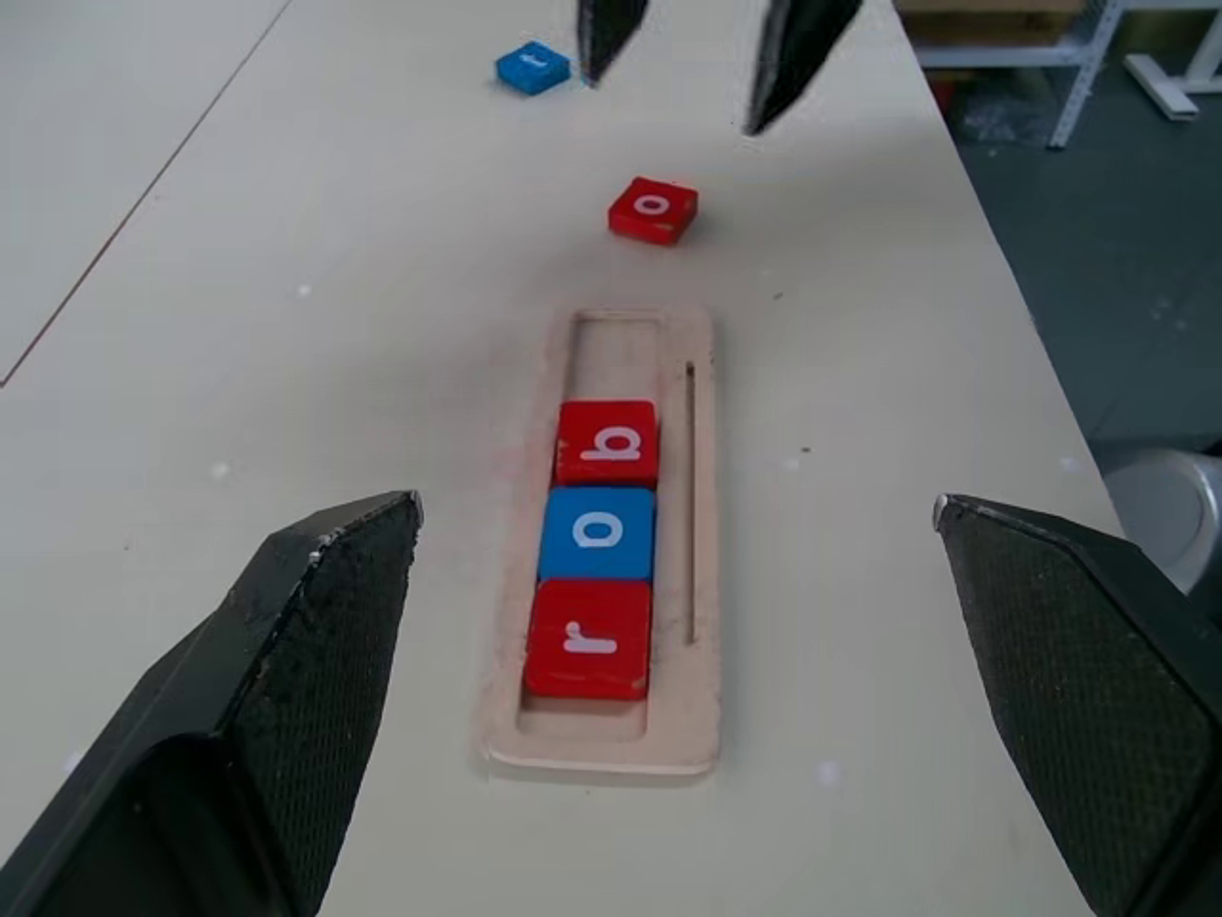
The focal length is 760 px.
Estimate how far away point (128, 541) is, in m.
0.22
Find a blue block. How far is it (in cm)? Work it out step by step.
Location: (533, 67)
Edge pixels: (503, 83), (561, 54)
Size in pixels = √((561 − 503)² + (83 − 54)²) = 65 px
True size ≈ 3.4 cm
Depth = focal length × true size / size in pixels = 760 × 3.4 / 65 = 39.8 cm
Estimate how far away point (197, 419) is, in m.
0.25
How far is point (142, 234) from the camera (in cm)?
31.1
